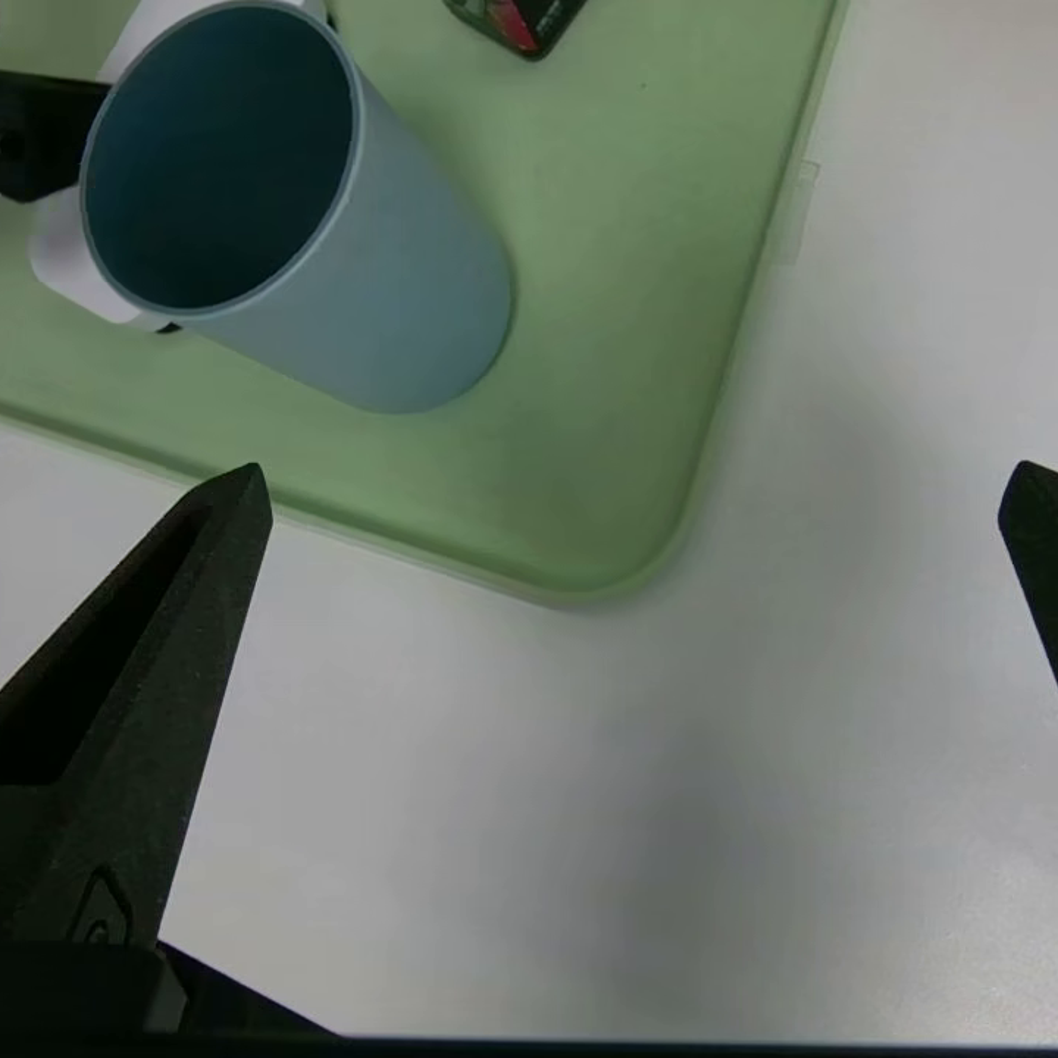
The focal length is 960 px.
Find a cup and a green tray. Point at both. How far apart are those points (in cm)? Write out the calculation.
Cup: at (278, 171), depth ≈ 25.2 cm
Green tray: at (610, 144), depth ≈ 28.8 cm
Difference in the image plane ≈ 9.3 cm
Depth difference = 28.8 - 25.2 = 3.6 cm
Distance = sqrt(difference in the image plane^2 + depth difference^2) = sqrt(9.3^2 + 3.6^2) = 10.0 cm
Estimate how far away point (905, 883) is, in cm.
23.9
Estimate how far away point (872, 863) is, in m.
0.242
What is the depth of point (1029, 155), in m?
0.253
